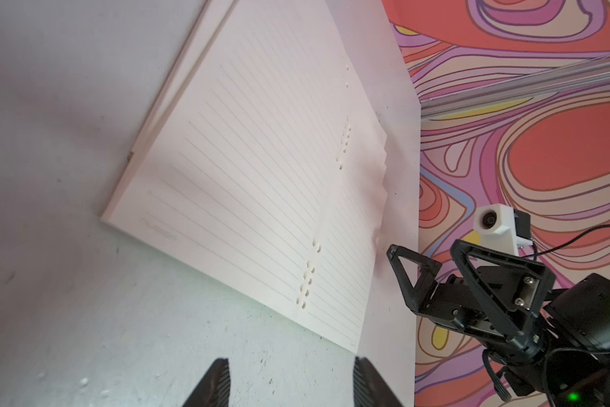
Prompt: Is the notebook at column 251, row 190 leftward or rightward of the gripper? Reply in plain English.
Response: left

Prompt: Going 8.5 inches along the direction the fingers point: short of the notebook still? Write 1 for yes and 0 for no.
Response: 0

Prompt: To get the notebook straight ahead of the gripper, up or down in its camera view? Reply in plain English.
Response: Up, as the camera sees it.

